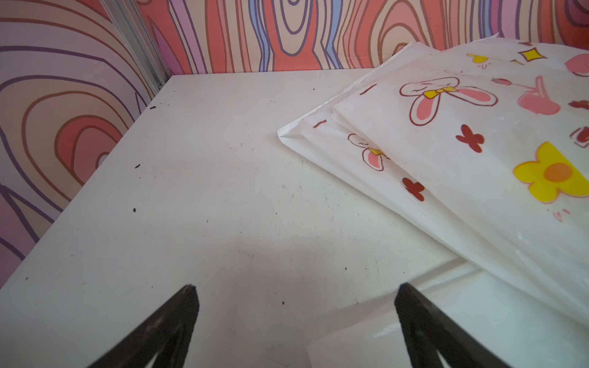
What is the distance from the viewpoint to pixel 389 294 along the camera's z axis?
0.492 ft

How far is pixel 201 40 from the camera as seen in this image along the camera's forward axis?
1.231ft

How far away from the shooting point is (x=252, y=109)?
0.305 metres

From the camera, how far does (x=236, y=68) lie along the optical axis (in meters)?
0.407

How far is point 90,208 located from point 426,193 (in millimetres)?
329

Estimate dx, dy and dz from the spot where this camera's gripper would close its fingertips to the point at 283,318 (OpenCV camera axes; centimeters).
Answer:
(-0.9, 4.0, 4.9)

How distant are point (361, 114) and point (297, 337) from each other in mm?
194

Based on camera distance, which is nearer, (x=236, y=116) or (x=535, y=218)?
(x=535, y=218)

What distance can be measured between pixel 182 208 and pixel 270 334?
0.137 meters

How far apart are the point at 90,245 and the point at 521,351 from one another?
33.3cm

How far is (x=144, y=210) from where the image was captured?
0.677 feet

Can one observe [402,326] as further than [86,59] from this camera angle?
No

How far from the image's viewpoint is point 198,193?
21.6 cm

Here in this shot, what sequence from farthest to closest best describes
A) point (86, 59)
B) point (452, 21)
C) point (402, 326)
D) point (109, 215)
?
point (452, 21) > point (86, 59) > point (109, 215) > point (402, 326)

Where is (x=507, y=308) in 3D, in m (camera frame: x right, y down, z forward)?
(0.141, 0.080, 0.137)

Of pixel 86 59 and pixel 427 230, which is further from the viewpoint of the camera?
pixel 86 59

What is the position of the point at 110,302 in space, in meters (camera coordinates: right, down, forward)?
(-0.141, 0.087, 0.157)

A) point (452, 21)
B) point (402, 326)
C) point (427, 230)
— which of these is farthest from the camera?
point (452, 21)

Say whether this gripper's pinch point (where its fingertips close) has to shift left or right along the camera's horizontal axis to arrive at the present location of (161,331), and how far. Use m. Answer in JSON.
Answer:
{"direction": "left", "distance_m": 0.046}

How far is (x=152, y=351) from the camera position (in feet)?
0.220

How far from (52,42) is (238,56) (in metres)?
0.243

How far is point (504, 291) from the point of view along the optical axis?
0.144 m

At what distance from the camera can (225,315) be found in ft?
0.484

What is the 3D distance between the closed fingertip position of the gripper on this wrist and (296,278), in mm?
68

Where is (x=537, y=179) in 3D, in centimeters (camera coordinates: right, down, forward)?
(16.9, -0.1, 14.3)

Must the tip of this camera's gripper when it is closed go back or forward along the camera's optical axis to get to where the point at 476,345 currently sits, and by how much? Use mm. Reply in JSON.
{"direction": "back", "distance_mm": 33}

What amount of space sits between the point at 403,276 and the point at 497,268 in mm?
62
